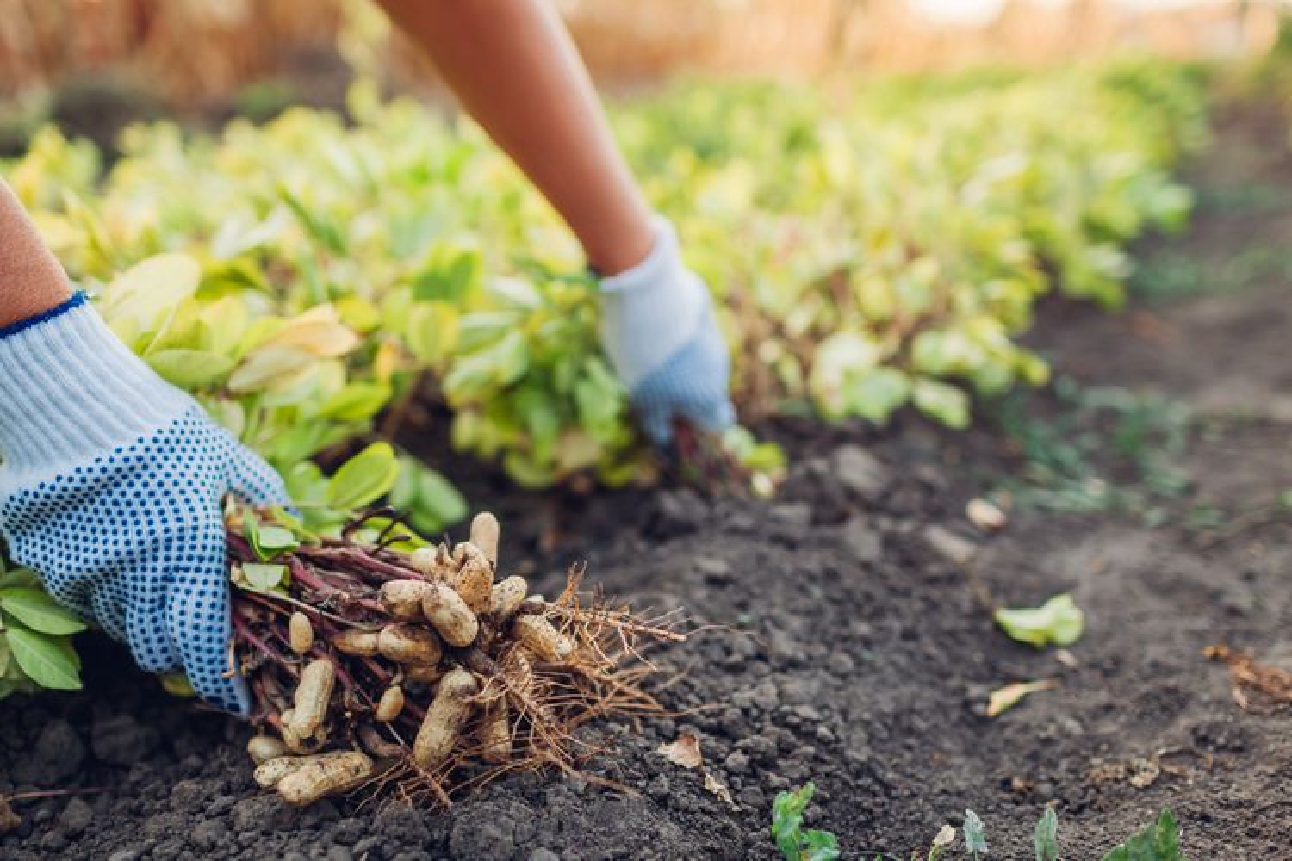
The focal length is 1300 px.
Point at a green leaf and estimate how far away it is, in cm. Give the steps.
Location: (149, 295)
Endpoints: (109, 322), (195, 260)
Size in the image = sqrt((195 - 109)^2 + (322 - 260)^2) = 106 px
Actual size: about 5.2 cm
Depth = focal length * actual size / size in the image = 1300 * 5.2 / 106 = 63.8 cm
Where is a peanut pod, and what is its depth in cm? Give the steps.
Location: (445, 718)
Endpoints: (422, 767), (465, 670)
Size in the image = sqrt((465 - 422)^2 + (767 - 670)^2) = 106 px
Actual size: about 4.3 cm
Depth = focal length * actual size / size in the image = 1300 * 4.3 / 106 = 52.7 cm
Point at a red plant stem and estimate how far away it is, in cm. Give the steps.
Location: (362, 562)
Endpoints: (297, 550), (424, 577)
Size in the image = sqrt((424 - 297)^2 + (577 - 550)^2) = 130 px
Actual size: about 5.8 cm
Depth = focal length * actual size / size in the image = 1300 * 5.8 / 130 = 58.0 cm
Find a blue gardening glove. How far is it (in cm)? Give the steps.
Location: (667, 341)
Endpoints: (653, 221), (691, 422)
Size in the image = sqrt((691 - 653)^2 + (422 - 221)^2) = 205 px
Actual size: about 12.4 cm
Depth = focal length * actual size / size in the image = 1300 * 12.4 / 205 = 78.6 cm
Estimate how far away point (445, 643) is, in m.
0.547
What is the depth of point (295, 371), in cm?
65.6
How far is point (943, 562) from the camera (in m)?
0.799
